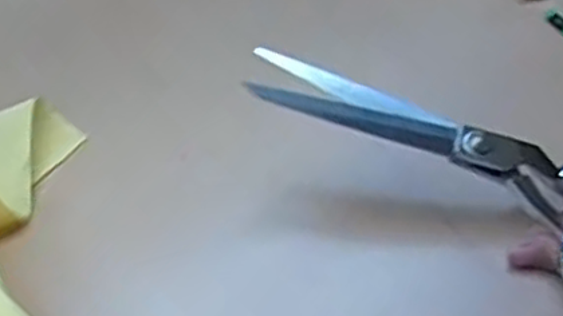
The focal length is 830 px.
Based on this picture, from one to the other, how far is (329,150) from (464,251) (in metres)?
0.100

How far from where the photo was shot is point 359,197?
480mm

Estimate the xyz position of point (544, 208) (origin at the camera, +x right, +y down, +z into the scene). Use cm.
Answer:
(13.6, 2.6, 42.5)

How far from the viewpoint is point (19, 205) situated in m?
0.478

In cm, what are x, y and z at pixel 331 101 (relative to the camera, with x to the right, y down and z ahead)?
(2.7, -3.0, 43.7)

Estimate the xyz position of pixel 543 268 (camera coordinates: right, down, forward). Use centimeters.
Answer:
(13.6, 5.7, 42.6)

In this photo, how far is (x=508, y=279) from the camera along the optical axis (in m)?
0.431

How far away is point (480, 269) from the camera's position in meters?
0.438

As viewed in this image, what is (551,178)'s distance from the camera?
1.426 ft

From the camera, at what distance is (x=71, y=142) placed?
0.506 m

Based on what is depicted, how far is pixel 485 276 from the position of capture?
436 millimetres

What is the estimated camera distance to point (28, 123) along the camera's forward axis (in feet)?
1.622

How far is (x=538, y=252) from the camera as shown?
0.427 m
